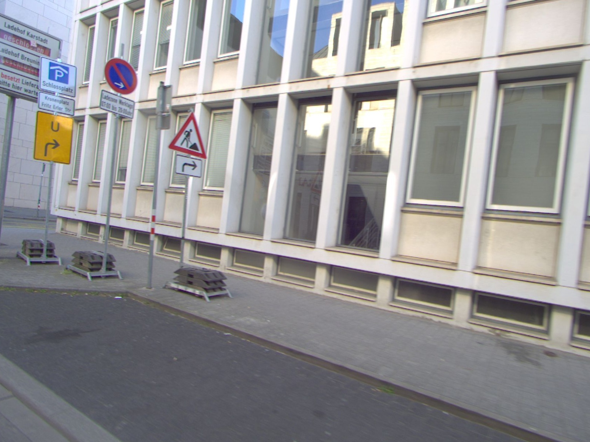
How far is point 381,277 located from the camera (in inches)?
252

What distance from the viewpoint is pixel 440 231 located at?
5.98 meters

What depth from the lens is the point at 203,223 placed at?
9.14 m

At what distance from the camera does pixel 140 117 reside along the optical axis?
1067cm

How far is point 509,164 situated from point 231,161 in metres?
5.57

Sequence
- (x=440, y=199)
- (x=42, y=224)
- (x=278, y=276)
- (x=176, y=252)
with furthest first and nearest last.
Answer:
1. (x=42, y=224)
2. (x=176, y=252)
3. (x=278, y=276)
4. (x=440, y=199)

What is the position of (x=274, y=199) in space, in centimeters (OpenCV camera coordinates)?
(-42, -43, 768)

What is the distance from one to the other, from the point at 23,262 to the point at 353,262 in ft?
21.4

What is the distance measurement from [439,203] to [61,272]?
22.9 ft

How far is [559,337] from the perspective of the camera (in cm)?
489

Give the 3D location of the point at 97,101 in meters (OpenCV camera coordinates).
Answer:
(-3.16, -1.85, 6.04)

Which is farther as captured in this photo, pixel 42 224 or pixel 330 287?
pixel 42 224

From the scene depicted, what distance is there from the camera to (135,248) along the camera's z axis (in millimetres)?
10403

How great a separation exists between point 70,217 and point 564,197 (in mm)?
13272

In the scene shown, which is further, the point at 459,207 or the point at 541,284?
the point at 459,207

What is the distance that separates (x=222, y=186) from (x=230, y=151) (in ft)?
3.25

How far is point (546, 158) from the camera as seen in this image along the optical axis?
536 cm

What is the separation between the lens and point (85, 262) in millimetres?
6617

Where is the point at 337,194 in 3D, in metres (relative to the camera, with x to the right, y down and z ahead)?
(0.83, -0.50, 7.07)

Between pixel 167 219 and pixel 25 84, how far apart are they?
408 cm

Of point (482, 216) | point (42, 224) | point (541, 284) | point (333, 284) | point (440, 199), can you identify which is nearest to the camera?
point (541, 284)

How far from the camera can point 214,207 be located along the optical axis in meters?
8.91

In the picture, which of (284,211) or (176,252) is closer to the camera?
(284,211)
